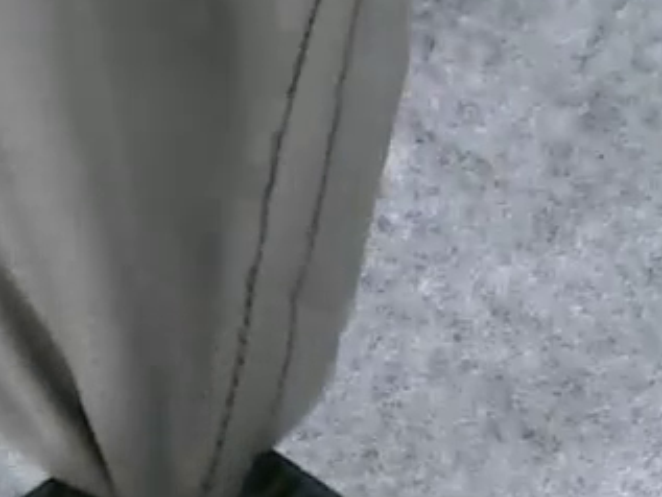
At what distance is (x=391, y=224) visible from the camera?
224 mm

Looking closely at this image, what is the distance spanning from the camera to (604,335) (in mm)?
239

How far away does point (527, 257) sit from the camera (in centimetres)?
23.0

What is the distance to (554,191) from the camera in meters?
0.22

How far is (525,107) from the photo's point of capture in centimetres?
21.7

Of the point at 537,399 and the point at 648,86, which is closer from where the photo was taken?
the point at 648,86

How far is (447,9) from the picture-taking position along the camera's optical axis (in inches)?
8.17

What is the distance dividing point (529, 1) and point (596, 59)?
2.0 centimetres

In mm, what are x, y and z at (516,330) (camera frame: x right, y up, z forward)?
(46, -21, 236)

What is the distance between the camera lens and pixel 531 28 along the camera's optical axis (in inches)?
8.29

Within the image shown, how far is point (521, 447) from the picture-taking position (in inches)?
9.80

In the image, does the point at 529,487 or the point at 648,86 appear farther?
the point at 529,487

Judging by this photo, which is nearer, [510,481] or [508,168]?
[508,168]

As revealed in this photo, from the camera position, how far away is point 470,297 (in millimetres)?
232

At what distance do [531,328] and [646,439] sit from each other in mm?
47

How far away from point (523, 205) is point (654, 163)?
0.100 feet

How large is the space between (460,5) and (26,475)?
15.8 cm

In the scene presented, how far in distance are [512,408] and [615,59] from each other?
0.09 metres

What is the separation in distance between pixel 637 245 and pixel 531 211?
1.08 inches

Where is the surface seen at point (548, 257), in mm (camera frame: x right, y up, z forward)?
(52, -2, 230)

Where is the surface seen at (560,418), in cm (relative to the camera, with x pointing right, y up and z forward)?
(5.9, -4.4, 24.7)
